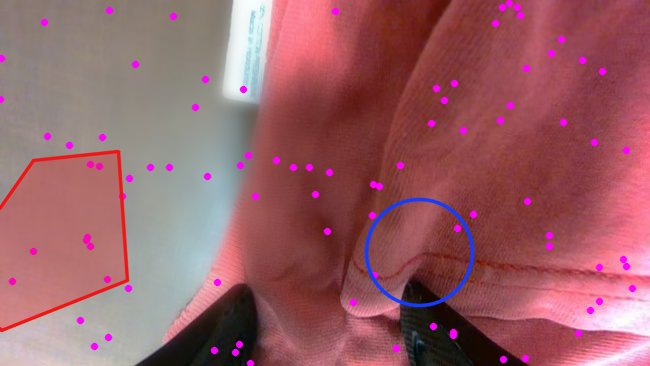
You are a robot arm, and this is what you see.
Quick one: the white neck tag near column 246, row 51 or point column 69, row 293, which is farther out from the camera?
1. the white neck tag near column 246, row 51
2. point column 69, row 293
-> 2. point column 69, row 293
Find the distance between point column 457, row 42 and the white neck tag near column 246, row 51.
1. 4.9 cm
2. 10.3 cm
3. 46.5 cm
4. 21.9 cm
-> 1. 4.9 cm
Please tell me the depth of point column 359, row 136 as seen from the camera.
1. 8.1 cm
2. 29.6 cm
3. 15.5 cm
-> 1. 8.1 cm
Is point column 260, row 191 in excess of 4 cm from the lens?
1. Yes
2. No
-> 1. Yes
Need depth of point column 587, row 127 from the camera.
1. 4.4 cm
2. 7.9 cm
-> 2. 7.9 cm
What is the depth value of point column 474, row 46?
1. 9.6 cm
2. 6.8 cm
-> 2. 6.8 cm
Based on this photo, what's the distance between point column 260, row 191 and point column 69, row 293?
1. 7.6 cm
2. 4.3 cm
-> 1. 7.6 cm
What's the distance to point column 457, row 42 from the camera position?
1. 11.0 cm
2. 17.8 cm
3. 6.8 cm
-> 3. 6.8 cm
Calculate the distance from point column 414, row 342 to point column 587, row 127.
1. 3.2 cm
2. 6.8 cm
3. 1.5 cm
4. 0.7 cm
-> 2. 6.8 cm
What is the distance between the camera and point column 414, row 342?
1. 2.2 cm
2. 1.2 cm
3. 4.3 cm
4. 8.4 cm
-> 4. 8.4 cm
